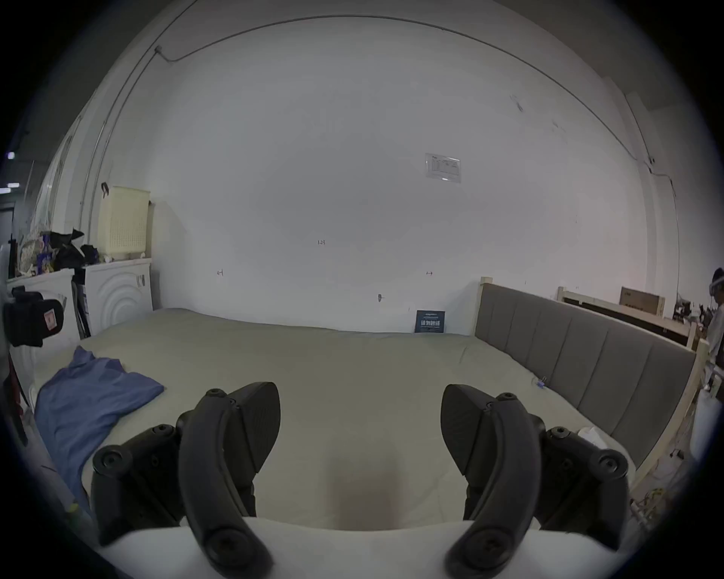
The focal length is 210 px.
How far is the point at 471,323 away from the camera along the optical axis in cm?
120.6

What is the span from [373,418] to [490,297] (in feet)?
2.923

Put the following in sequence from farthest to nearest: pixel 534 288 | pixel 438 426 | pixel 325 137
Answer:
pixel 534 288, pixel 325 137, pixel 438 426

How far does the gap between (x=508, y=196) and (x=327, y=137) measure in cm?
118.2

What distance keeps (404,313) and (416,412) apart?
0.728 m

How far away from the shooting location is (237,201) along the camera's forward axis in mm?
1072

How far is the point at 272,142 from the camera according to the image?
1019 mm

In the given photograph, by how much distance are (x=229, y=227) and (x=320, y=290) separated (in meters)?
0.683

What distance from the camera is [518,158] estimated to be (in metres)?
1.039

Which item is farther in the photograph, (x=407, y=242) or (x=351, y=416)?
(x=407, y=242)

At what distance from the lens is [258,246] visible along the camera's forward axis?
1.116 meters

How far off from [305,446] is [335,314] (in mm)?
836

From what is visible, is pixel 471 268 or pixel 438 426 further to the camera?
pixel 471 268

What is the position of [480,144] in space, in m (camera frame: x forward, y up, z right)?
(1.038, 0.945, 0.767)

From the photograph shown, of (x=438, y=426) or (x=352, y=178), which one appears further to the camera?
(x=352, y=178)

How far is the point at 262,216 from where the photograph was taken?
1.092 m

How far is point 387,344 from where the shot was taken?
3.209 feet

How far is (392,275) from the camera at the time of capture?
1.163m

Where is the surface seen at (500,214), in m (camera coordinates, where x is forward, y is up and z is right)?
(1.113, 0.475, 0.867)

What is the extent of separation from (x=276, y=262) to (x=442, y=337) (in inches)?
39.43

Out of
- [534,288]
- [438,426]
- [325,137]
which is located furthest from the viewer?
[534,288]

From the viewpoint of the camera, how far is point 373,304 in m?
1.180

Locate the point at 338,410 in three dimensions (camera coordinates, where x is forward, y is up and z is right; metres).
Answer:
(0.504, -0.316, -0.062)
